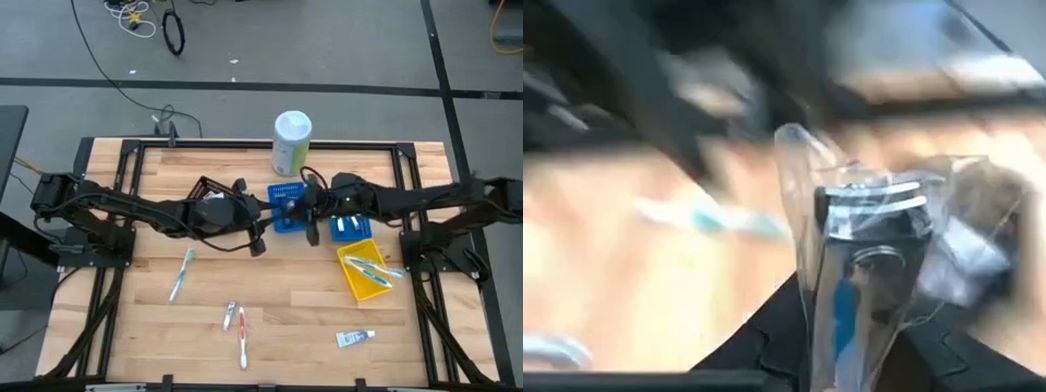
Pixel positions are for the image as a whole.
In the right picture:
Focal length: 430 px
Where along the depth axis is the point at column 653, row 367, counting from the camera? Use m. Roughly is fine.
0.32 meters
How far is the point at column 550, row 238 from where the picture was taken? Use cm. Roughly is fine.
46 centimeters
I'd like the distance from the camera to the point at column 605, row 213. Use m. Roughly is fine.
0.49 meters
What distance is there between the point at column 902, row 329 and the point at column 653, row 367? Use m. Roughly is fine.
0.29 meters
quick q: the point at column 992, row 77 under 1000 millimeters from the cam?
Yes
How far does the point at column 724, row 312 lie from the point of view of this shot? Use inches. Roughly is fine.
14 inches
